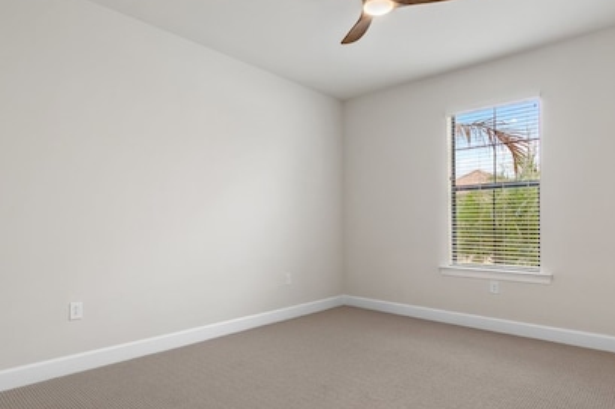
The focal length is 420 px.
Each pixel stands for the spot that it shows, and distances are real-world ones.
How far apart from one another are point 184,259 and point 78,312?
3.11ft

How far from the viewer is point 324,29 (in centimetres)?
362

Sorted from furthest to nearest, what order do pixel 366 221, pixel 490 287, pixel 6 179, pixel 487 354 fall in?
1. pixel 366 221
2. pixel 490 287
3. pixel 487 354
4. pixel 6 179

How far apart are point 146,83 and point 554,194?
12.1 ft

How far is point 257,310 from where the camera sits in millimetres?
4393

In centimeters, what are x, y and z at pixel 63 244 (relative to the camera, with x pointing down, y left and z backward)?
(29, 173, -297)

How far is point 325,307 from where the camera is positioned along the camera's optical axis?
5.20m

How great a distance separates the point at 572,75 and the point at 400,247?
2326 mm

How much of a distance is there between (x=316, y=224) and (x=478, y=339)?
2.20 m

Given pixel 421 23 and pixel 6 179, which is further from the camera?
pixel 421 23

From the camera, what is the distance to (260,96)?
4.54 meters

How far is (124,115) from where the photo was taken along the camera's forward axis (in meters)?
3.36

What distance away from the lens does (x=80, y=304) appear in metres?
3.03

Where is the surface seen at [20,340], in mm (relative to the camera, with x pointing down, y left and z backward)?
(901, 1892, -2719)

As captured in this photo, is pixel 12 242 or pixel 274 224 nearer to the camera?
pixel 12 242

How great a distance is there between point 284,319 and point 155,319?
5.16ft

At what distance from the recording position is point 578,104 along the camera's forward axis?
3.77 meters

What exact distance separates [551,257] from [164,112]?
3.66 meters

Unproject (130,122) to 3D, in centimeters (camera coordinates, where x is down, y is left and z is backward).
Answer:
(-65, 142, -340)

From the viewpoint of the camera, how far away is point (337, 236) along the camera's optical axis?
216 inches

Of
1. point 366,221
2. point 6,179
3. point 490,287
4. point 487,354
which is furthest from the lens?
point 366,221

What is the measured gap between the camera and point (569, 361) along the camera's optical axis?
324 cm

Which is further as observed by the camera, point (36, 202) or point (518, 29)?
point (518, 29)
